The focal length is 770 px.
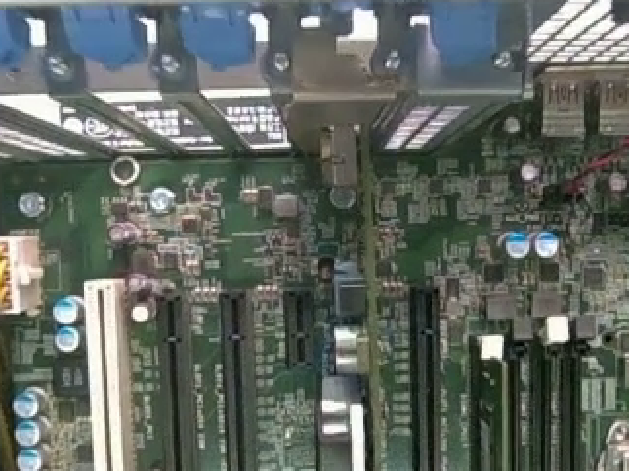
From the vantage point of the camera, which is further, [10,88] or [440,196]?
[440,196]

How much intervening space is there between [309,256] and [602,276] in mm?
98

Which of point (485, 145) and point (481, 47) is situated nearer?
point (481, 47)

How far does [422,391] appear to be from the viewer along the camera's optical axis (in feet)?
0.822

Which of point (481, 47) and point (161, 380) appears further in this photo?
point (161, 380)

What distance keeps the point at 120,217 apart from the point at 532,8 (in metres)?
0.153

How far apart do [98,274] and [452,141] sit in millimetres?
123

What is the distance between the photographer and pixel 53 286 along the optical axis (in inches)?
10.01

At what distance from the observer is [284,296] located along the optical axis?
0.828ft

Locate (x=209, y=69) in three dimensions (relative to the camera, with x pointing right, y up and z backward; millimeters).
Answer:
(-19, 30, -146)

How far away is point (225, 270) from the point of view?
25.4cm

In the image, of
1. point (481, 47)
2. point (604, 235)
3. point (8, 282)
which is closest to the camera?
point (481, 47)

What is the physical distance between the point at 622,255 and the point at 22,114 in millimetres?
187

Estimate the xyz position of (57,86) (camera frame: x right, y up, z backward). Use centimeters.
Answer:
(-4.7, 2.7, -14.7)

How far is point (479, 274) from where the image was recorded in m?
0.252

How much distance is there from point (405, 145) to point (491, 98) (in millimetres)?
84

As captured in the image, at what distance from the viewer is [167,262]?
9.98 inches

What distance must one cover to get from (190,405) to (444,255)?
0.097 meters

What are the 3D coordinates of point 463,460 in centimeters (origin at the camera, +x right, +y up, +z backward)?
(5.0, -7.5, -25.1)

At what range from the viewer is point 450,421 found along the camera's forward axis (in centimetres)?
25.1

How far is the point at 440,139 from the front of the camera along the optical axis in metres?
0.226

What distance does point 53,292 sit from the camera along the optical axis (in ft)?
0.833

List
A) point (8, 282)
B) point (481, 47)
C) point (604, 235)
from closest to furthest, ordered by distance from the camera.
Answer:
point (481, 47)
point (8, 282)
point (604, 235)
